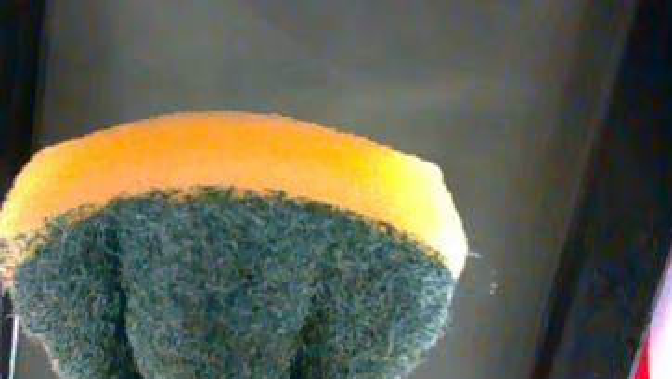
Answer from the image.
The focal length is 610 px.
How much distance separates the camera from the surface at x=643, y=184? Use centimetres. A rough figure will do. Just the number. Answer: 19
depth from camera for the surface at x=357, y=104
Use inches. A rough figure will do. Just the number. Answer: 8
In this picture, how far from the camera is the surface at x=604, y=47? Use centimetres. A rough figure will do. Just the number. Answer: 20
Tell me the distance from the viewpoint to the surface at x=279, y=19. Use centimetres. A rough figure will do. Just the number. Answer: 18
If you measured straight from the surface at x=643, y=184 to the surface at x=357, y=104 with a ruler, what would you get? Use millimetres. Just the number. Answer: 85
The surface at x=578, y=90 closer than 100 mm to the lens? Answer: nope
